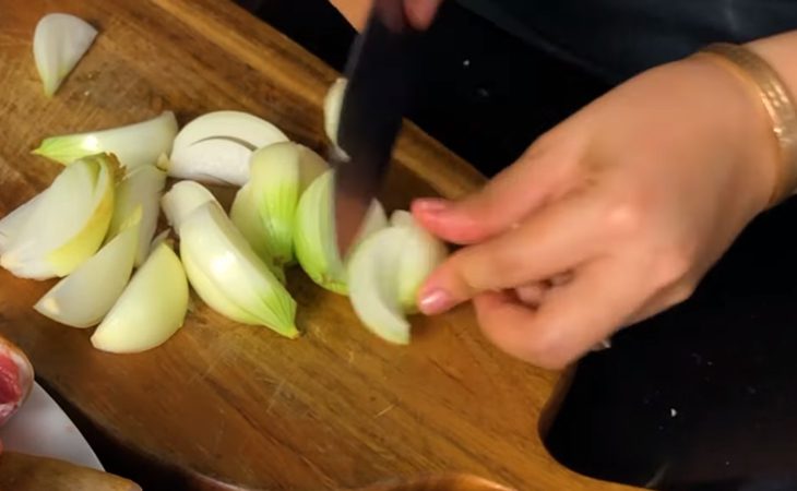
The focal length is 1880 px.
Question: Where along the depth axis is the sliced onion at pixel (116, 142), counting from the camera, in millimetres? Leave out the unit.
Answer: 847

Question: What would a ruler say the sliced onion at pixel (116, 142) is, lengthwise, in millimetres? Leave out the unit.
Answer: 65

